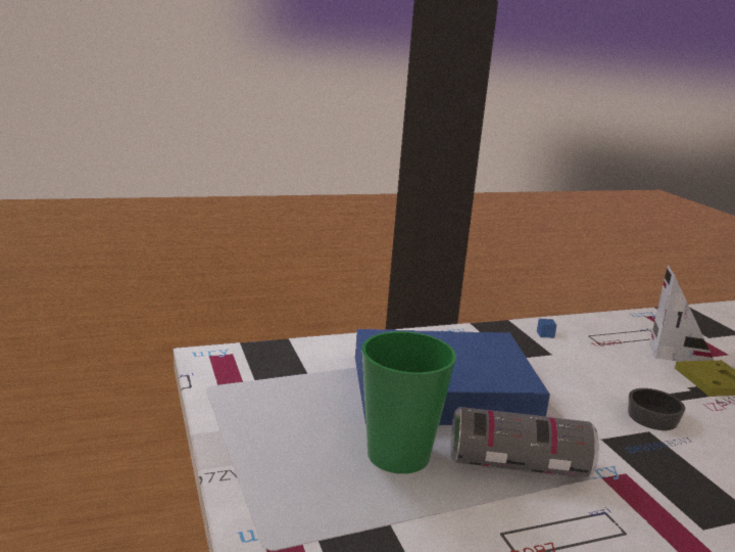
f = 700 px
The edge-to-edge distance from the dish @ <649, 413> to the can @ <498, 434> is 4.4 inches.
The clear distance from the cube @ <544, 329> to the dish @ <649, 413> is 7.0 inches.
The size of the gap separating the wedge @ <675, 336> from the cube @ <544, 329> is 5.2 inches.
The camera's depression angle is 20 deg.
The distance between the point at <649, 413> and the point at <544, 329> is 9.1 inches.
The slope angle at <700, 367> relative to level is 0 deg.
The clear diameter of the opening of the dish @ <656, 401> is 2.1 inches.
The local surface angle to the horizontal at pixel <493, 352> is 0 deg.
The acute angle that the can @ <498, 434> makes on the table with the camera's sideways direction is 6 deg.
